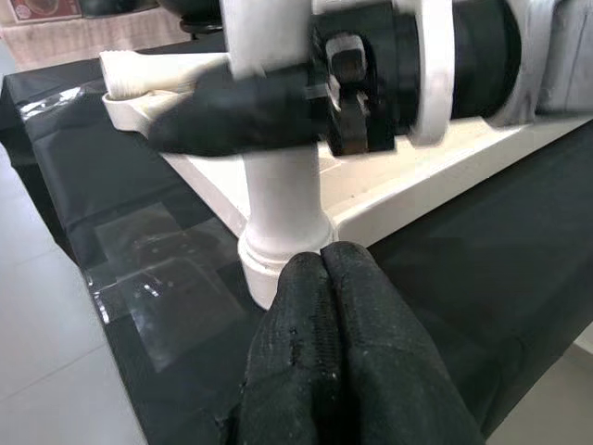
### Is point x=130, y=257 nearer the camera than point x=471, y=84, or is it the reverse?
Point x=471, y=84

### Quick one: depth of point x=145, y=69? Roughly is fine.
Approximately 38 centimetres

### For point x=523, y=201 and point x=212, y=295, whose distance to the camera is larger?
Point x=523, y=201

